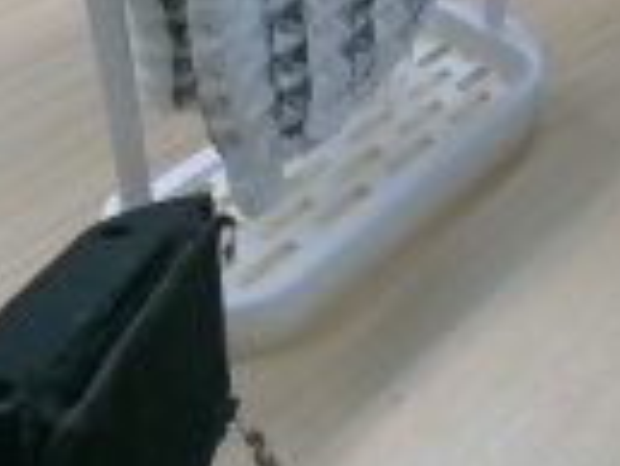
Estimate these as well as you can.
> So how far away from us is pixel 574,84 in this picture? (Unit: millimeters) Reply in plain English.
The range from the camera to pixel 574,84 is 381 millimeters.
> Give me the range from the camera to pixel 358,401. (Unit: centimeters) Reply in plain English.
The depth of pixel 358,401 is 29 centimeters.
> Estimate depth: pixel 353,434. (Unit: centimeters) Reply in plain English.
The range from the camera to pixel 353,434 is 28 centimeters.
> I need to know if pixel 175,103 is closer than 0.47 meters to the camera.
yep
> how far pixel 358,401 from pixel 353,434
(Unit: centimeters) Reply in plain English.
The segment joining pixel 358,401 and pixel 353,434 has a length of 1 centimeter.
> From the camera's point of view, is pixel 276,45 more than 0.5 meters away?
nope
